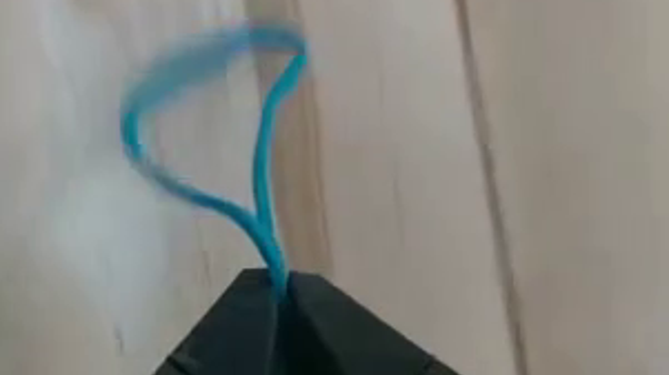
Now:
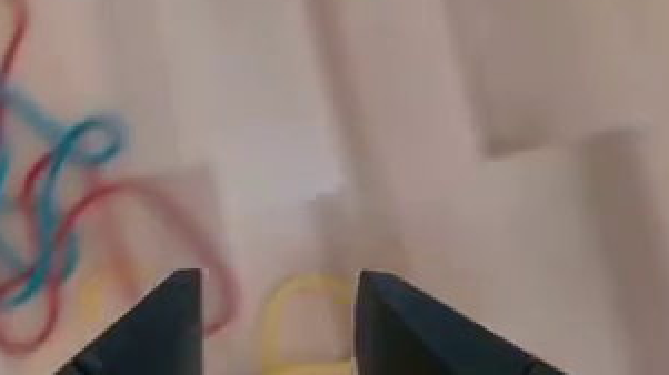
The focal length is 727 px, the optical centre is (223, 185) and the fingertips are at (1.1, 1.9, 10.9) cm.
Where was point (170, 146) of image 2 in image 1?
out of view
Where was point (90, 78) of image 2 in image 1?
out of view
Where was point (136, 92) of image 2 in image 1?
out of view
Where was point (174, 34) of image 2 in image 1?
[37, 194]
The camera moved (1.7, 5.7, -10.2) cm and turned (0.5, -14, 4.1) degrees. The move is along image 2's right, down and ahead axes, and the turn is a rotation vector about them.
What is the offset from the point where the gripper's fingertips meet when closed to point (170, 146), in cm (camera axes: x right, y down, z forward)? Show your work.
Same point in image 1: out of view, so can't triangulate
Estimated depth ≈ 25.4 cm
Right of the camera = (x - centre x) * depth / focal length = (170 - 223) * 25.4 / 727 = -1.9 cm
Down from the camera = (y - centre y) * depth / focal length = (146 - 185) * 25.4 / 727 = -1.4 cm
Offset = (right, down, depth) - fingertips = (-1.9, -1.4, 25.4) - (1.1, 1.9, 10.9) = (-3.0, -3.3, 14.5) cm
Would closing now pinch that exact spot? no
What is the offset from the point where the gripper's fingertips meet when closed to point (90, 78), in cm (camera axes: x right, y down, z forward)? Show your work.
Same point in image 1: out of view, so can't triangulate
Estimated depth ≈ 26.3 cm
Right of the camera = (x - centre x) * depth / focal length = (90 - 223) * 26.3 / 727 = -4.8 cm
Down from the camera = (y - centre y) * depth / focal length = (78 - 185) * 26.3 / 727 = -3.9 cm
Offset = (right, down, depth) - fingertips = (-4.8, -3.9, 26.3) - (1.1, 1.9, 10.9) = (-5.9, -5.8, 15.4) cm
Would closing now pinch that exact spot? no
